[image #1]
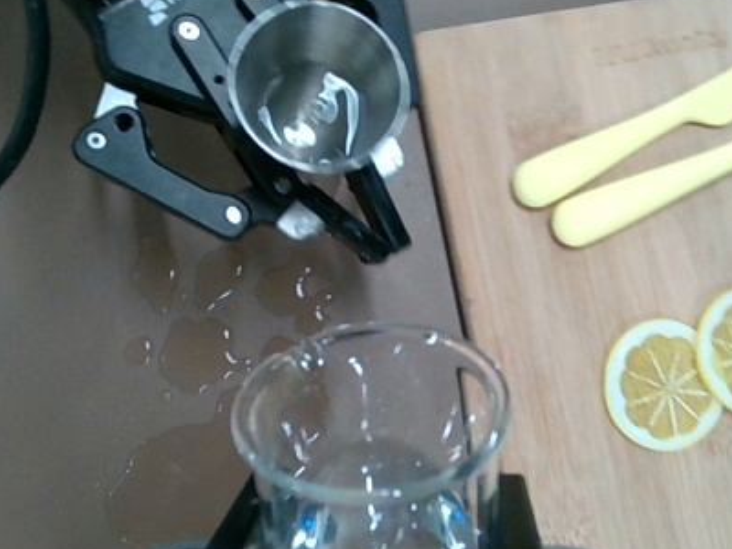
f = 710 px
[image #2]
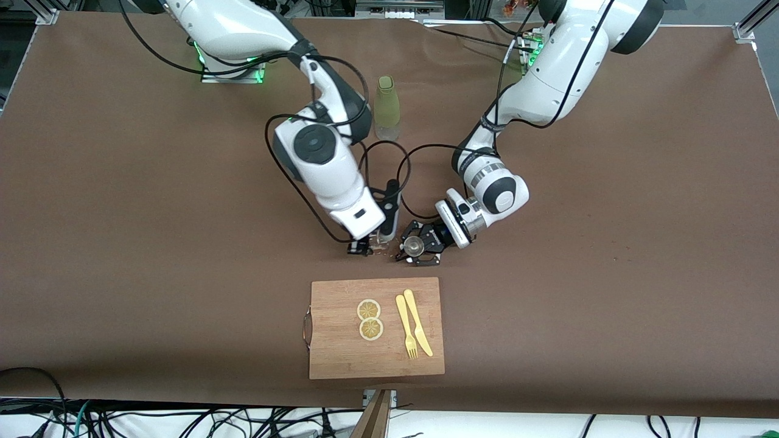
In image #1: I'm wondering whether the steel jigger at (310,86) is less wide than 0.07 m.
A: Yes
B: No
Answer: A: Yes
